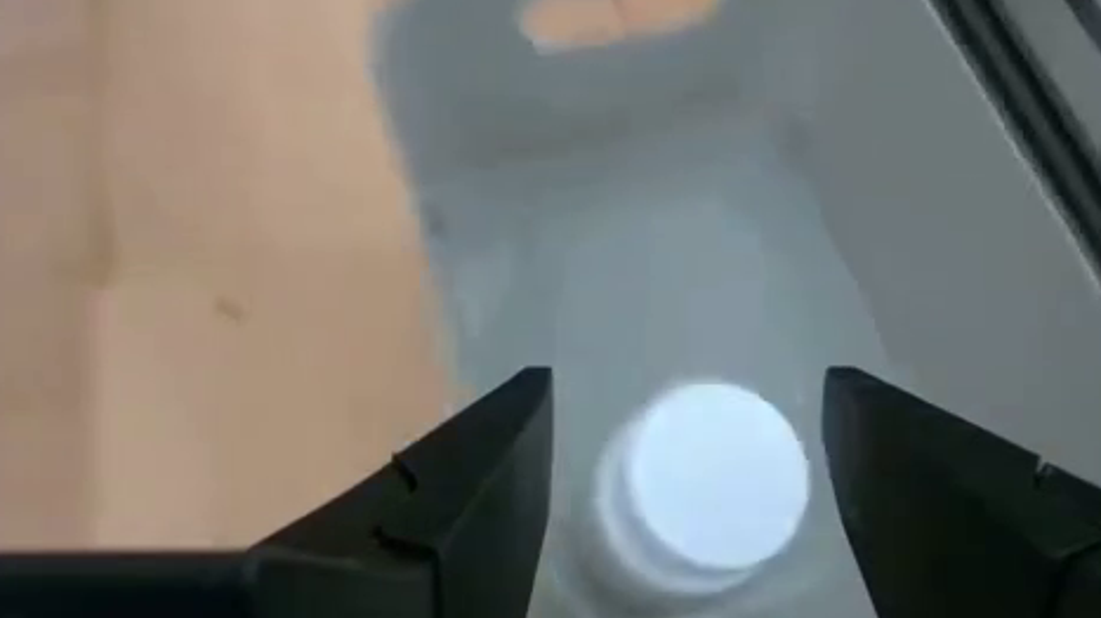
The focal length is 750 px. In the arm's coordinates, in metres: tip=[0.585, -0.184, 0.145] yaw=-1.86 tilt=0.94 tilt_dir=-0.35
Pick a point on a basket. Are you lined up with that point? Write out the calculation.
Basket: at (986, 312)
Spot straight below the gripper: (642, 476)
Error right in the picture: about 0.098 m
Error up in the picture: about 0.056 m
Picture right, in the arm's axes = (cos(yaw), sin(yaw)) = (cos(-1.86), sin(-1.86)) = (-0.285, -0.958)
Picture up, in the arm's axes = (-sin(yaw), cos(yaw)) = (0.958, -0.285)
Move = error right * picture right + error up * picture up = 0.098 * (-0.285, -0.958) + 0.056 * (0.958, -0.285) = (0.026, -0.110) m
Goal = tip + move = (0.585, -0.184) + (0.026, -0.110) = (0.611, -0.294) m
Length of the move = sqrt(0.026^2 + (-0.110)^2) = 0.113 m
Lined up (within 0.02 m)? 0.113 >= 0.02, so no
